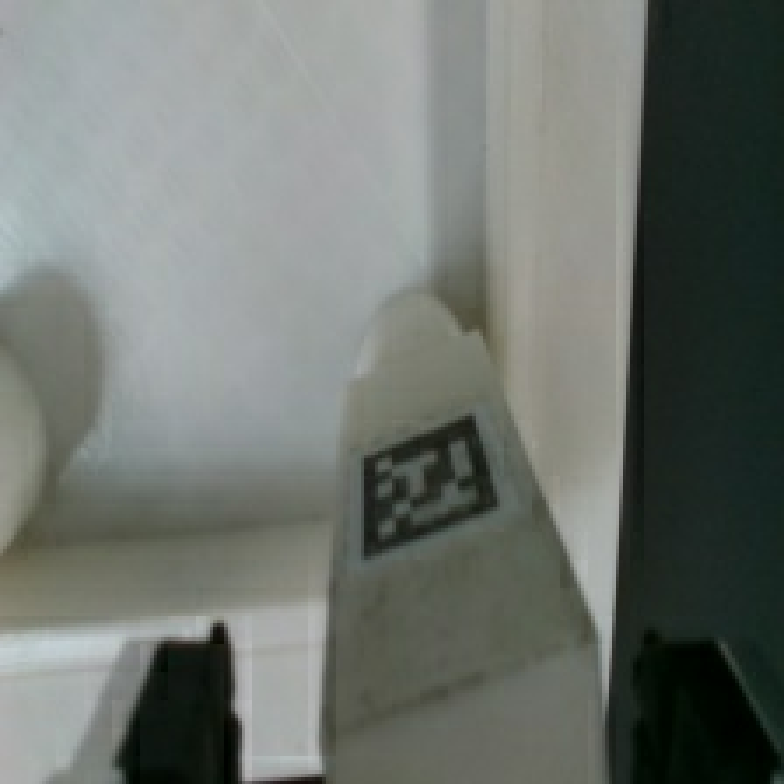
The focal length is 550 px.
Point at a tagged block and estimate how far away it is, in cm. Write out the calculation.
Location: (439, 526)
Endpoints: (334, 558), (565, 558)
Size in the image = 565 − 334 = 231 px
Actual size ≈ 3.2 cm
Distance from the camera = focal length × actual size ÷ size in the image = 550 × 3.2 ÷ 231 = 7.6 cm
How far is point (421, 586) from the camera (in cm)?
7.2
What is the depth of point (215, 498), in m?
0.153
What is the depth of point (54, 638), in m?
0.133
